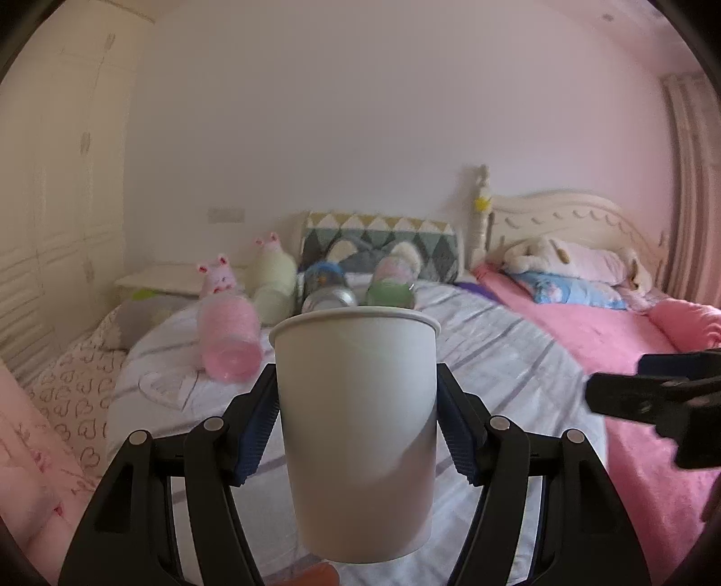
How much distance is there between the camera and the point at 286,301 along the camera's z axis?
33.1cm

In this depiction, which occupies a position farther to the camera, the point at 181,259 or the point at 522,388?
the point at 181,259

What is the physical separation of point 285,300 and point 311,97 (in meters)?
1.302

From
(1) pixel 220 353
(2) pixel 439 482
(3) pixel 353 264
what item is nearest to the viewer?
(2) pixel 439 482

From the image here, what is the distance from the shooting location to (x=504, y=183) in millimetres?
1172

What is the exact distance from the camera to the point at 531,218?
1.175m

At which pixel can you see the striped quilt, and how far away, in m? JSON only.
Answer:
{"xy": [496, 361], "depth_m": 0.279}

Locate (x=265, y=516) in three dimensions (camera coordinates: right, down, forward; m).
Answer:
(-0.050, 0.123, 0.114)

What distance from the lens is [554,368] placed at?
10.14 inches

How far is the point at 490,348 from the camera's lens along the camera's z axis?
0.307m

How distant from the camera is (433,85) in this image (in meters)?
1.042

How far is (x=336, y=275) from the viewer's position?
36.6 cm

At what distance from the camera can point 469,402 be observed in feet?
0.276

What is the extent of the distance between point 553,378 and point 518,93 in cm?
152.7

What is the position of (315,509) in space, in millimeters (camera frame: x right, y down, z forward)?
(-13, 70, 71)

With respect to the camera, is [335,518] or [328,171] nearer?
[335,518]

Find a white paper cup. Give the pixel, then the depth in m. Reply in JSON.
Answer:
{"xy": [356, 432], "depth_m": 0.077}

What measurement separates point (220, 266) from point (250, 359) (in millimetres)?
525

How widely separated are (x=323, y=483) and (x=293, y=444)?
1.7cm
